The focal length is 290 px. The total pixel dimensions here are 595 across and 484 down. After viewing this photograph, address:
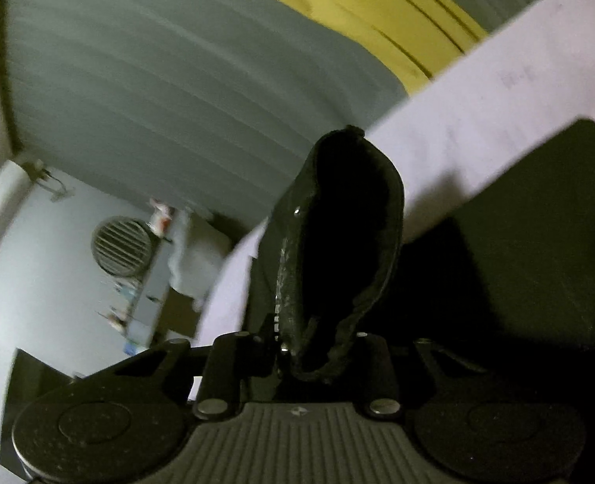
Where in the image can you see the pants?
(335, 237)

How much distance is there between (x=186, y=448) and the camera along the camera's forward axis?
4.1cm

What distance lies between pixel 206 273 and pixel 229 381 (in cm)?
147.1

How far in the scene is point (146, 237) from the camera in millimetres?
1833

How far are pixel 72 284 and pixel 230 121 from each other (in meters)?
1.430

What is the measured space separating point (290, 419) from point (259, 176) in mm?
1360

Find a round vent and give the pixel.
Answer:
[122, 246]

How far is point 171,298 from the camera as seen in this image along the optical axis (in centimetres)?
148.9

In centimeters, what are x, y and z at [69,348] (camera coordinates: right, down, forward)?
(-141.2, 64.5, 130.4)

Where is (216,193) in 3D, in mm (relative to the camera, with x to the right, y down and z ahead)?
(-442, -265, 1534)

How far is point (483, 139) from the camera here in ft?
0.649

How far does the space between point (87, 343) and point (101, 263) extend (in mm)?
537

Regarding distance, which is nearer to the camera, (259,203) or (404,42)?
(404,42)

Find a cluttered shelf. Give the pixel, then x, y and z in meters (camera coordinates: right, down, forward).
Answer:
(147,292), at (-0.826, 0.274, 1.437)

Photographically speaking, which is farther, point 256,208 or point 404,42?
point 256,208

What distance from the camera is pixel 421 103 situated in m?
0.298

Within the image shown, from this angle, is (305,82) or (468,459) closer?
(468,459)

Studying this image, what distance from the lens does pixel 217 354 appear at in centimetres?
8.0

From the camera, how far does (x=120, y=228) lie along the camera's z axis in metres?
1.758

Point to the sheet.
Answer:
(471, 116)

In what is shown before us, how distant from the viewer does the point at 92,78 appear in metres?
0.956
